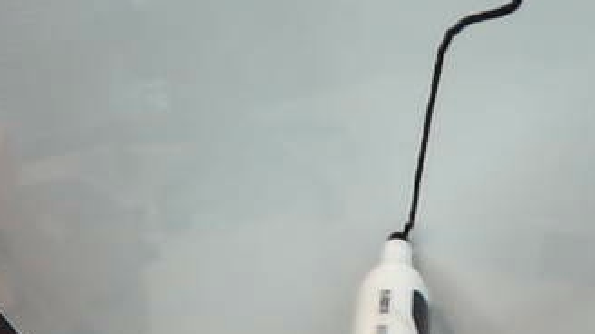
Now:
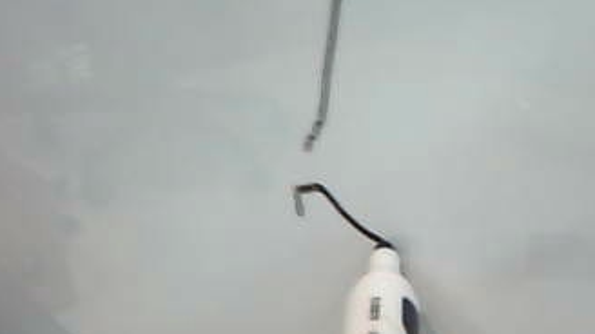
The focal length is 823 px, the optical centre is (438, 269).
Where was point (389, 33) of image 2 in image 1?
[484, 141]
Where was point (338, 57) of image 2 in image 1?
[430, 160]
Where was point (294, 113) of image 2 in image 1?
[382, 210]
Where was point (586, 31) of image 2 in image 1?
out of view
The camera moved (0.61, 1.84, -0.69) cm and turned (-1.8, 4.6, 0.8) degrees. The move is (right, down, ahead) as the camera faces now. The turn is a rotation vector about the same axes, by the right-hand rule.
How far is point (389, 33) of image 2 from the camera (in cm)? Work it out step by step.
Match in image 1: (484, 141)
Lens distortion: small
Without the rotation = (484, 141) rotated by (1.8, -4.6, -0.8) degrees = (416, 114)
Disparity in y = 114 - 33 = 81 px
Pixels from centre = 114 - 269 = -155 px
Depth = (focal length · move down - pixels from centre · move ahead) / disparity = (823 · 1.84 - (-155) · (-0.69)) / 81 = (1514.32 - 106.95) / 81 = 1407.37 / 81 = 17.4 cm
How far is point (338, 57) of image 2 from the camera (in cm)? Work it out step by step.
Match in image 1: (430, 160)
Lens distortion: small
Without the rotation = (430, 160) rotated by (1.8, -4.6, -0.8) degrees = (362, 134)
Disparity in y = 134 - 57 = 77 px
Pixels from centre = 134 - 269 = -135 px
Depth = (focal length · move down - pixels from centre · move ahead) / disparity = (823 · 1.84 - (-135) · (-0.69)) / 77 = (1514.32 - 93.15) / 77 = 1421.17 / 77 = 18.5 cm
